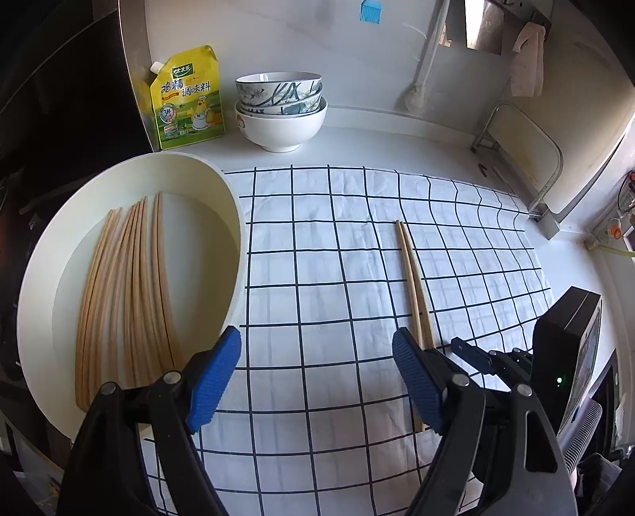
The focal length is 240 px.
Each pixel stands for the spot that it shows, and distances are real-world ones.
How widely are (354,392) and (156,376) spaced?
0.167m

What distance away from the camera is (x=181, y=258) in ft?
0.679

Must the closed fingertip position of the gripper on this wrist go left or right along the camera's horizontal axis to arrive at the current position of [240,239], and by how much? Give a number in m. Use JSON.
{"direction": "left", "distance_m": 0.051}

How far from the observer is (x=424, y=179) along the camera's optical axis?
297mm

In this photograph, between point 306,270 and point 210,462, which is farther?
point 306,270

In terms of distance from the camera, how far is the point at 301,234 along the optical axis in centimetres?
26.1

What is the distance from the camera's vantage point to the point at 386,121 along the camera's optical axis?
393mm

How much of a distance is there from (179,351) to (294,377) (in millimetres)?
98

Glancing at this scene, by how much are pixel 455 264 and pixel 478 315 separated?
6.9cm

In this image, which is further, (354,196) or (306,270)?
(354,196)

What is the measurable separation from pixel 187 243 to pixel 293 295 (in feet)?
0.386

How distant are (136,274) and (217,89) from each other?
0.312 metres

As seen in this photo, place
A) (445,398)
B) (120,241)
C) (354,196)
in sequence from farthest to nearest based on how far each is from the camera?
(354,196), (120,241), (445,398)

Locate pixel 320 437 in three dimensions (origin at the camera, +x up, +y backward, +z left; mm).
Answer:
(-140, -163, -3)

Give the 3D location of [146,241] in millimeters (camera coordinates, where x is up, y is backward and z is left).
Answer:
(26, -211, 181)

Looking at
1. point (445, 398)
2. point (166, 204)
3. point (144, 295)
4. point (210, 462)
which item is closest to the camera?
point (445, 398)

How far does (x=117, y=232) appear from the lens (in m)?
0.213

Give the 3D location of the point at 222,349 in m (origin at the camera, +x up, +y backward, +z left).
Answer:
(-0.035, -0.093, 0.040)

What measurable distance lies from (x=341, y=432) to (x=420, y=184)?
0.304 meters

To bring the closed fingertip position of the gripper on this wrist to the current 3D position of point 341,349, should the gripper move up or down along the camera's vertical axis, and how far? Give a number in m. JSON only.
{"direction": "down", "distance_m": 0.038}

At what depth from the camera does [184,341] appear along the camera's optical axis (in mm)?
170

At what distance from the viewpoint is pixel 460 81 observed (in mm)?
304

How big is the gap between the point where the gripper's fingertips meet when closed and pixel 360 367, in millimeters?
92

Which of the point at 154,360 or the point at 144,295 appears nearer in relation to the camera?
the point at 154,360

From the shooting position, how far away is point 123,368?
0.147 meters

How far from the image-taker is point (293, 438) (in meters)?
0.161

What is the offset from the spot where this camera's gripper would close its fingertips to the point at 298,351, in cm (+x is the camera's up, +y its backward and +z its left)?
(-3.8, -6.9, 1.6)
